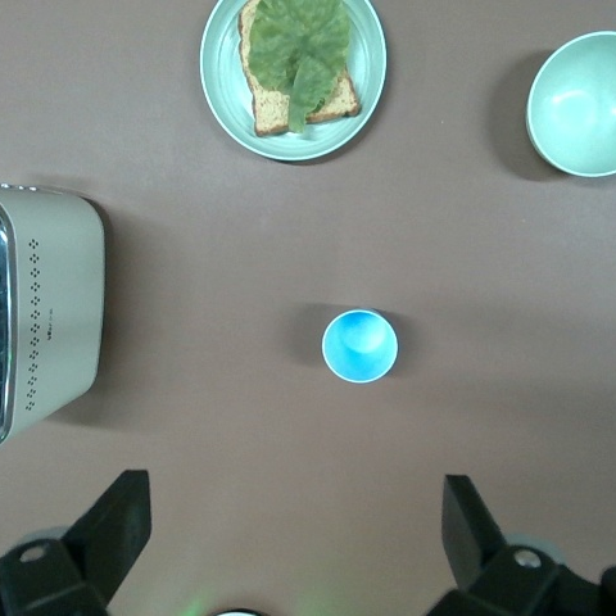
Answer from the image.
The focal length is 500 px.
<question>If the picture were reflected across its vertical centre line, is the sky-blue cup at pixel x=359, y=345 then to the left or right of the toaster?
1: left
2: right</question>
<answer>1</answer>
<question>If this photo were rotated a quarter turn clockwise, would the sky-blue cup end up above or below the toaster?
1: below
2: above</question>
<answer>1</answer>
